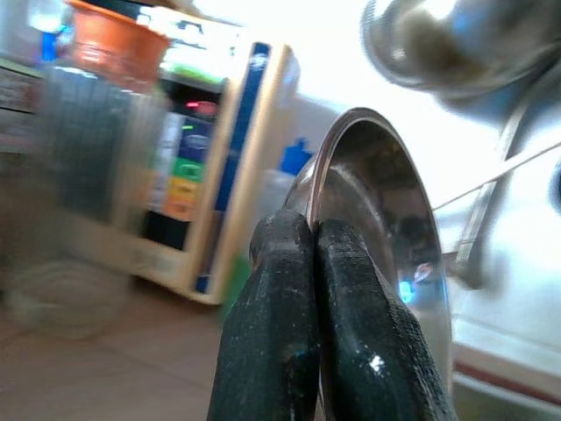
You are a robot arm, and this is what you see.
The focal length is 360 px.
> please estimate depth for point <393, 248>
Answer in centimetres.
23.9 cm
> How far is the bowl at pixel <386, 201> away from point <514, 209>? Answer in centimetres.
34.5 cm
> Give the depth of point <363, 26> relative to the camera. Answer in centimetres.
45.0 cm
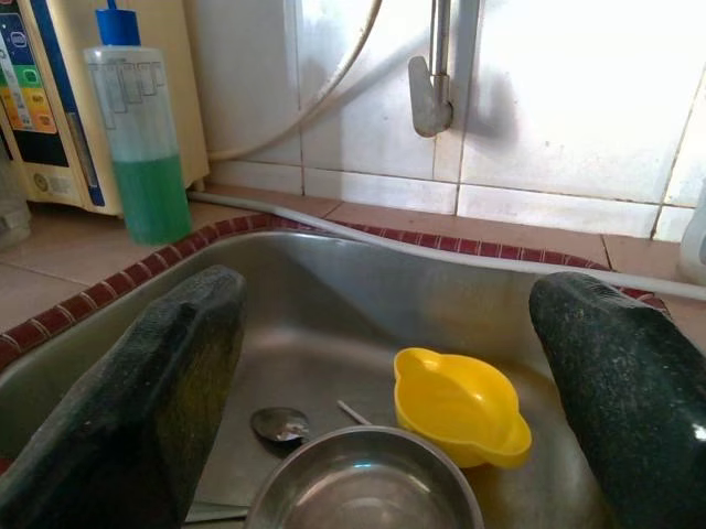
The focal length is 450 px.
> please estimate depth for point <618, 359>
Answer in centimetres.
7.0 cm
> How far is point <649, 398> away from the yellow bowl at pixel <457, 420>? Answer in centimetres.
35.0 cm
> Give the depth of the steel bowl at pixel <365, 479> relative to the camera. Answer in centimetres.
34.4 cm
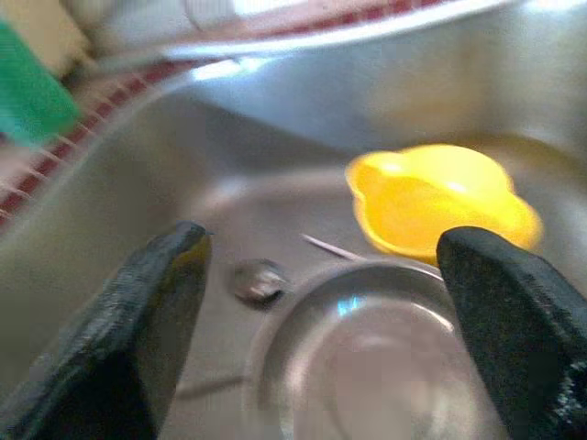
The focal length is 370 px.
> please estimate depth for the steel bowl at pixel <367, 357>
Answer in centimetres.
24.7 cm
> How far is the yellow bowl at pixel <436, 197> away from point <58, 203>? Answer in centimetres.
28.7 cm
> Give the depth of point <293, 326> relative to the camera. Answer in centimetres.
26.4 cm
